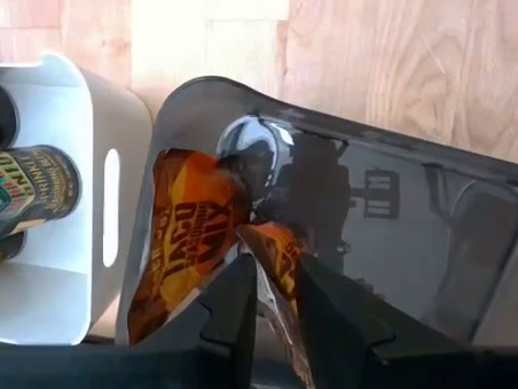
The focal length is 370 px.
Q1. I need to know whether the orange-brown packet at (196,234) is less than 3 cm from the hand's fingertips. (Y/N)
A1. N

